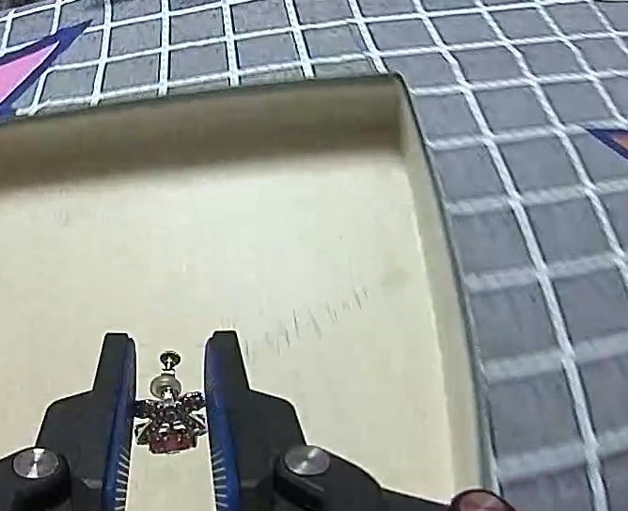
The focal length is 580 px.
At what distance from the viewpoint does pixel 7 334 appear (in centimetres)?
23.1

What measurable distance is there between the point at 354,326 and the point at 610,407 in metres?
0.114

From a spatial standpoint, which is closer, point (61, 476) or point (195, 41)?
point (61, 476)

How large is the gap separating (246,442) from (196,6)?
1.160ft

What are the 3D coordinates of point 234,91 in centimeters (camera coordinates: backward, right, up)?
(-26.5, -3.6, 7.7)

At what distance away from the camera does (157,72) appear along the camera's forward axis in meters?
0.333

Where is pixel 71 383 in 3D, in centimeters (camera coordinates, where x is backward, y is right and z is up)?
(-21.8, -9.6, -5.4)

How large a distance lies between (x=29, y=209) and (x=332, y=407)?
18.2 cm

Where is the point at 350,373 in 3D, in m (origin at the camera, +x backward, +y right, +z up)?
(-0.220, 0.015, -0.045)

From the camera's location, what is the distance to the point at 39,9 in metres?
0.380

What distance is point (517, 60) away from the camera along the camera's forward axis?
317 millimetres

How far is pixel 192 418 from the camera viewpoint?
12.2 centimetres

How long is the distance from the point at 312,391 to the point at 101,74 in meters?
0.245

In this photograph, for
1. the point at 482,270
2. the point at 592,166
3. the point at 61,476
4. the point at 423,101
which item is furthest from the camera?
the point at 423,101

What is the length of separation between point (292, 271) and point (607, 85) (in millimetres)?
222

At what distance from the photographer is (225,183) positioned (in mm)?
272

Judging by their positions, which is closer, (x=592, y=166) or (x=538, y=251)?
(x=538, y=251)

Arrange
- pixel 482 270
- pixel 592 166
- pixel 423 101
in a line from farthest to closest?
pixel 423 101, pixel 592 166, pixel 482 270

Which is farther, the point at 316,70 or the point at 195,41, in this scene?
the point at 195,41

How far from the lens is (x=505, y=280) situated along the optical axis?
0.790 ft

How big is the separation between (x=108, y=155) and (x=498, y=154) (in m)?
0.198

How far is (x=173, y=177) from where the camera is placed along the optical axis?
10.89 inches

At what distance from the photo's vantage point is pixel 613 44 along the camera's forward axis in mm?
324
